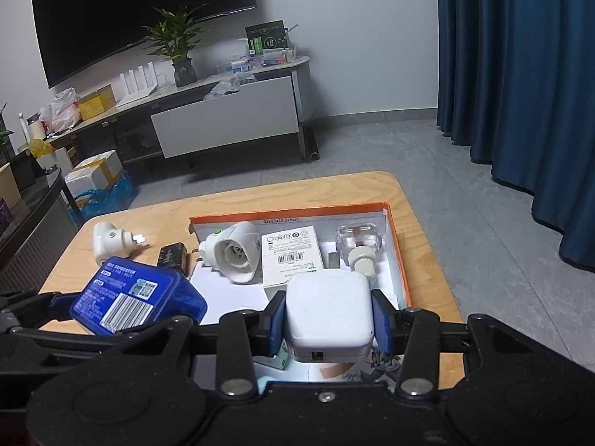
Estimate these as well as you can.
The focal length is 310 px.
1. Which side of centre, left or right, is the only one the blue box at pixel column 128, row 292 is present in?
Left
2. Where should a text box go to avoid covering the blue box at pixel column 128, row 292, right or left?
Right
